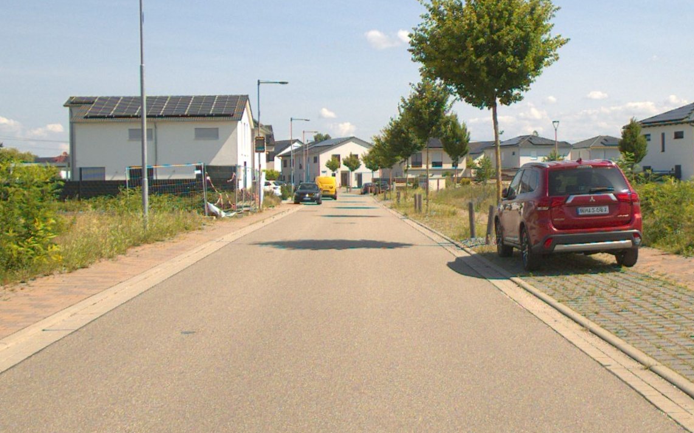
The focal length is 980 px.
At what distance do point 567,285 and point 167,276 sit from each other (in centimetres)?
609

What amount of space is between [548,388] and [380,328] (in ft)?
9.85

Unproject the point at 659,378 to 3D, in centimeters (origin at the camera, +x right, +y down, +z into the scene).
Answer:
(240, 118, 746)

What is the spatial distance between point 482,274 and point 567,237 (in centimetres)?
150

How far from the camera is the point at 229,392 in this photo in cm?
706

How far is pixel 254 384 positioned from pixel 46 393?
1.44 metres

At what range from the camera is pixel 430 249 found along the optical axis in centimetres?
2040

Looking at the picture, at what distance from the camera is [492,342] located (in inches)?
357

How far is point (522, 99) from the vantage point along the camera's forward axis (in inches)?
857

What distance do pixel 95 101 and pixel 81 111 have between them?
1914mm

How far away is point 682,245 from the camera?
17548 mm

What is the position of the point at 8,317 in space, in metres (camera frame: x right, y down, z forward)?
(-3.61, 1.02, 10.82)

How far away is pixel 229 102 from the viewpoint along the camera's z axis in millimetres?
71106

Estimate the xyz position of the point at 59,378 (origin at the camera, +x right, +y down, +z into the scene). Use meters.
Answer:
(-2.14, 1.15, 7.55)

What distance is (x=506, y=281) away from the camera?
14379 mm

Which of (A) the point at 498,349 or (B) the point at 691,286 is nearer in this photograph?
(A) the point at 498,349

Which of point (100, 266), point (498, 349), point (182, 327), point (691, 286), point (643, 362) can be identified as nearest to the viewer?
point (643, 362)

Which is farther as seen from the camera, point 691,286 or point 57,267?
point 57,267

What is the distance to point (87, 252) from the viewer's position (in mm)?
16752

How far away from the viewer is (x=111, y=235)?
59.9 ft

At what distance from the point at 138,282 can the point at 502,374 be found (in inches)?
312

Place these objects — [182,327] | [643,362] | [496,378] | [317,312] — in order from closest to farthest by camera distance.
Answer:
[496,378]
[643,362]
[182,327]
[317,312]
